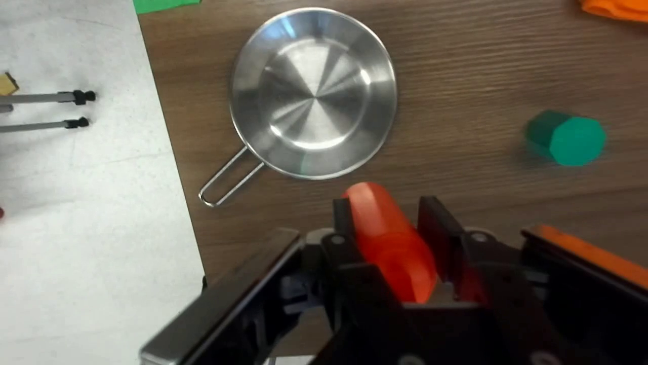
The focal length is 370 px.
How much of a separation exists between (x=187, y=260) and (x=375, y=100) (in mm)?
1079

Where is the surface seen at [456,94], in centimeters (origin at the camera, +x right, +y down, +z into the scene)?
(11.2, -7.6, 31.8)

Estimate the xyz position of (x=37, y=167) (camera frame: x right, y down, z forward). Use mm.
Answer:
(-894, -50, 1156)

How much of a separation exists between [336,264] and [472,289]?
0.037m

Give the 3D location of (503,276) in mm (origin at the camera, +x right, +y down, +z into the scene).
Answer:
(46, 24, 97)

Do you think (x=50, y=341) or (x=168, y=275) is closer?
(x=168, y=275)

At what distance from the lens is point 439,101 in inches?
12.65

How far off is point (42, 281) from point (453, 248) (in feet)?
5.251

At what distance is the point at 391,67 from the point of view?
29.5 cm

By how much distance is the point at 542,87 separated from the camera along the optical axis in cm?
31.1

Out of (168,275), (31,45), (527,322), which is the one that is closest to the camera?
(527,322)

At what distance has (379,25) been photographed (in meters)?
0.304

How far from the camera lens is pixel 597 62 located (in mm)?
301

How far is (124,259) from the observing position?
48.78 inches

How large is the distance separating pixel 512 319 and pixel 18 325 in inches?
71.70

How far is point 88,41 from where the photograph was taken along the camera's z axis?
1013 mm

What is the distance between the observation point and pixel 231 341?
0.084 m

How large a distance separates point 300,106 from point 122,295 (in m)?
1.264

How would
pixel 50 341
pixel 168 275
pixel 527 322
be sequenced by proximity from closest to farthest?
pixel 527 322 → pixel 168 275 → pixel 50 341

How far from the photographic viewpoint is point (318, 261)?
114mm

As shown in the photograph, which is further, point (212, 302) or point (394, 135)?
point (394, 135)

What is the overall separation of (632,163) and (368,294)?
13.90 inches

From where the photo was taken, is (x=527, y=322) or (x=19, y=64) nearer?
(x=527, y=322)
